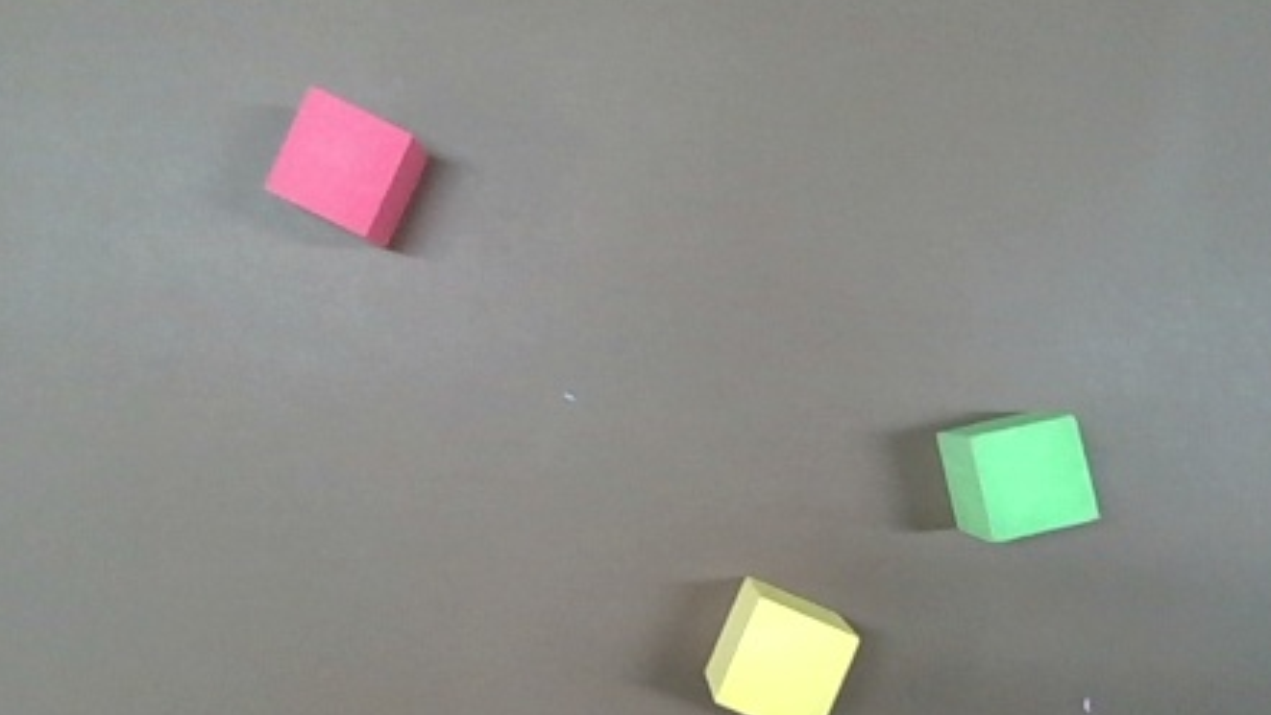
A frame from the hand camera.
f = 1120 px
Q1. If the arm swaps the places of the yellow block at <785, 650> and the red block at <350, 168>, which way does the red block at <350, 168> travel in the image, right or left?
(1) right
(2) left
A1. 1

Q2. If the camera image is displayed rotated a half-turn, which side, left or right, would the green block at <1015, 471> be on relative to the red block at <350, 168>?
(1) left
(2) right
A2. 1

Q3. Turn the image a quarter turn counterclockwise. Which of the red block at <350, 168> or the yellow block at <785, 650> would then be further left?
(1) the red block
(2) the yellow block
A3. 1

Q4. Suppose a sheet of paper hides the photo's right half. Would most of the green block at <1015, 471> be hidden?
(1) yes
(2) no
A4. 1

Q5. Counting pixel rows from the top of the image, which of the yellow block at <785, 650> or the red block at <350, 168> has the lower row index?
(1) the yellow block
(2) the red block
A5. 2

